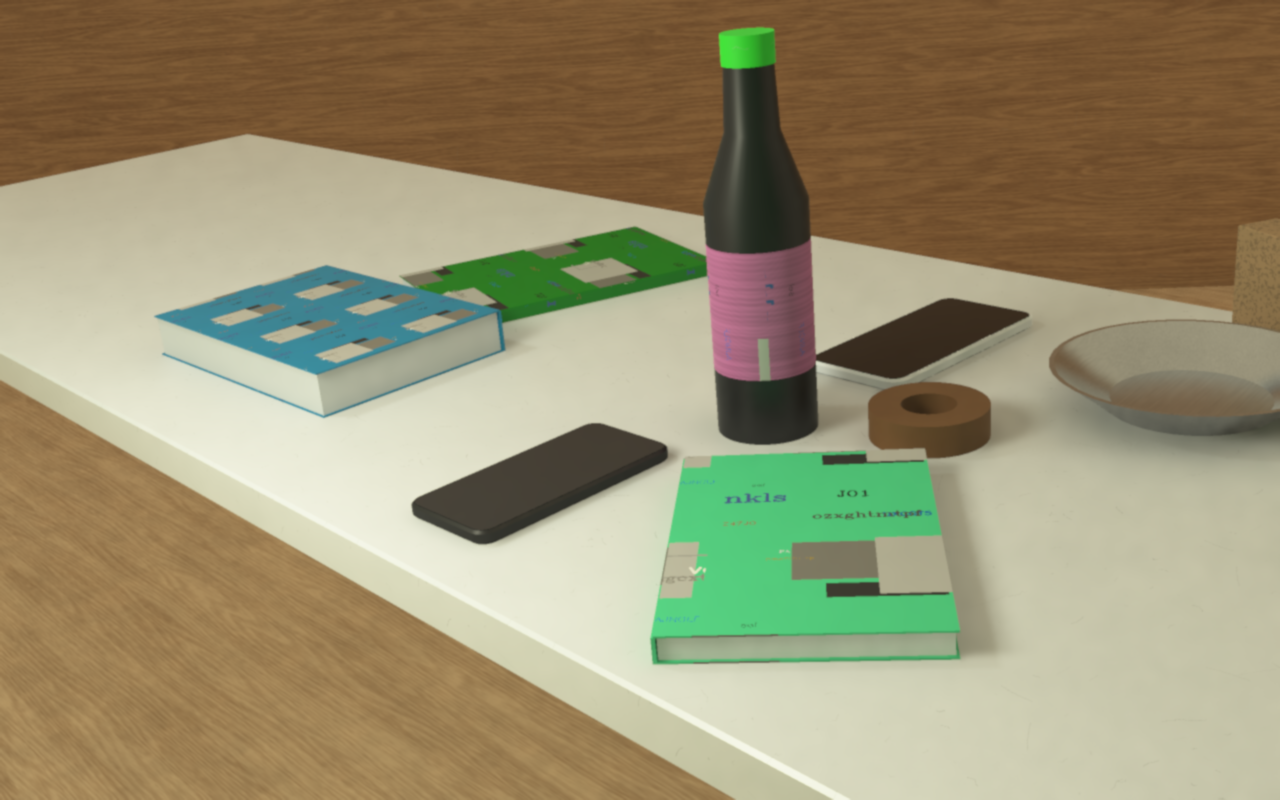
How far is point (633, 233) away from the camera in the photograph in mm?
1279

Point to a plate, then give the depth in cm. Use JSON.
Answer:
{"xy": [1177, 374], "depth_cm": 88.4}

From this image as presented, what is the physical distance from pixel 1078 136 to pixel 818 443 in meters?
2.870

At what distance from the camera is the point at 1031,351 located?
953mm

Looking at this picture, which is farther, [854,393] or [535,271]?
[535,271]

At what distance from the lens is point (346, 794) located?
6.306ft

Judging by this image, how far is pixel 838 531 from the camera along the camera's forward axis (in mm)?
706

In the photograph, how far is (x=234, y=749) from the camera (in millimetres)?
2042

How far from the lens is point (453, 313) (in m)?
1.032

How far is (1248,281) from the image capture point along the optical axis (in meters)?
0.920

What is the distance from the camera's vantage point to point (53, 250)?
144.3 cm

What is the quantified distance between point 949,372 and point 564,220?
1.803 feet

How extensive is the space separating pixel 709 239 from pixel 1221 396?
0.312 m

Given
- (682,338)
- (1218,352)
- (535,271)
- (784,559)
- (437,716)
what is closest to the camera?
(784,559)

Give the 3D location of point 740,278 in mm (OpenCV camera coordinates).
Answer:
(56, -68, 812)

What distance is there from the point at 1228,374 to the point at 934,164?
9.024 ft

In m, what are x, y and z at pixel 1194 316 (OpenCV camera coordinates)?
(0.376, -0.057, 0.990)

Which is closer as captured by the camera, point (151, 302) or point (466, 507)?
point (466, 507)
